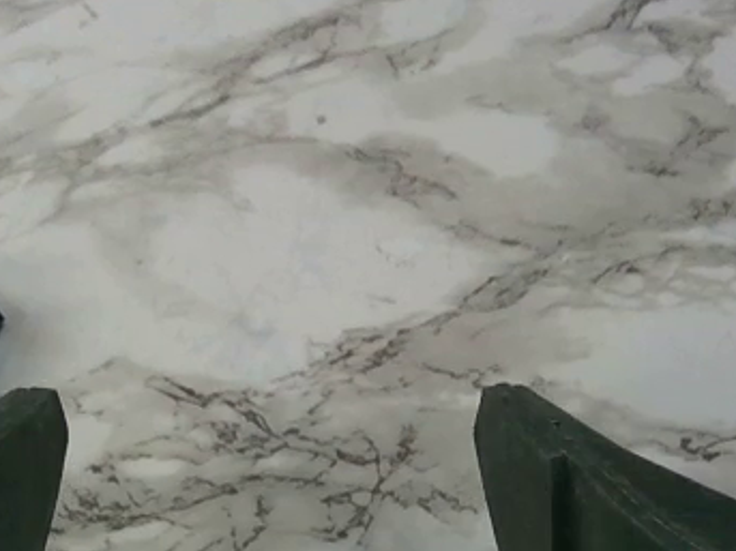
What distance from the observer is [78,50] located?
0.333 m

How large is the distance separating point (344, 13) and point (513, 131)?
0.296 feet

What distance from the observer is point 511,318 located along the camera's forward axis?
24.6 centimetres

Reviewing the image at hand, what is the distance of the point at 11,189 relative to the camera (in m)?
0.291

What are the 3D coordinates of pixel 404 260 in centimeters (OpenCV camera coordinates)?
(1.1, -0.4, 26.1)

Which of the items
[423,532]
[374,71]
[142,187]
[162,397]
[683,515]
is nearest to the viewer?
[683,515]

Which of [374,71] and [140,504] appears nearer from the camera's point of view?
[140,504]

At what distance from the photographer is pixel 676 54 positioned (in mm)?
305

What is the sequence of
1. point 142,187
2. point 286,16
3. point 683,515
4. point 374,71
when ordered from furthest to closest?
1. point 286,16
2. point 374,71
3. point 142,187
4. point 683,515

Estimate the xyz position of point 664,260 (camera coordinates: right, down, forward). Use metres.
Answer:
(0.086, -0.004, 0.254)

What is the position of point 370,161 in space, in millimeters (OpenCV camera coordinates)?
(0, -38, 286)

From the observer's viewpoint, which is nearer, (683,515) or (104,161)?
(683,515)

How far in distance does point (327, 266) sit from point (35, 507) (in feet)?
0.470

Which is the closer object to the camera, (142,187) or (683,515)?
(683,515)

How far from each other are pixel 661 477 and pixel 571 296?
152mm

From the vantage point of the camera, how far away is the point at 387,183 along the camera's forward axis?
0.916 feet

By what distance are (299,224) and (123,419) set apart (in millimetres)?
83

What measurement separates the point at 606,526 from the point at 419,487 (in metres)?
0.132

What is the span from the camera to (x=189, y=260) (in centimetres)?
26.7

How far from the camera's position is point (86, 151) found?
299 millimetres

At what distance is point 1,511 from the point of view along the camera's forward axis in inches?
4.50

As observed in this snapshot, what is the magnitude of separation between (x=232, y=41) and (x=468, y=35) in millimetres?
90

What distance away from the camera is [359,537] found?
0.695 ft
